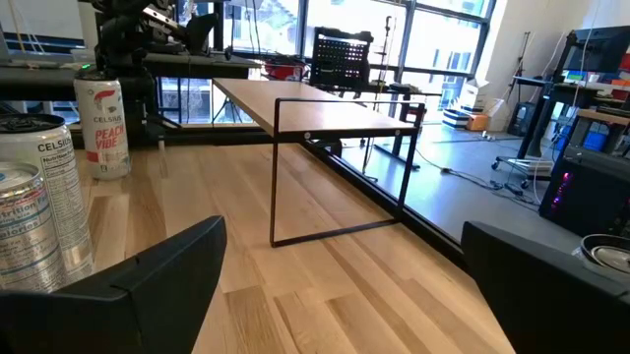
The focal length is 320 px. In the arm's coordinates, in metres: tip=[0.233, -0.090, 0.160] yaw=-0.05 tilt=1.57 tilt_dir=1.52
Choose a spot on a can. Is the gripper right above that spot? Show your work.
Can: pixel (31, 260)
Spot straight below the gripper: below the image
Gap right in the image ~ -0.198 m
Gap up in the image ~ 0.084 m
Image right, in the arm's axes = (cos(yaw), sin(yaw)) = (cos(-0.05), sin(-0.05)) = (0.999, -0.050)
Image up, in the arm's axes = (-sin(yaw), cos(yaw)) = (0.050, 0.999)
Move = gap right * image right + gap up * image up = -0.198 * (0.999, -0.050) + 0.084 * (0.050, 0.999) = (-0.194, 0.094) m
New position = tip + move = (0.233, -0.090) + (-0.194, 0.094) = (0.039, 0.004) m
Distance to move = sqrt((-0.194)**2 + 0.094**2) = 0.216 m
Lined up (within 0.02 m)? 0.216 >= 0.02, so no
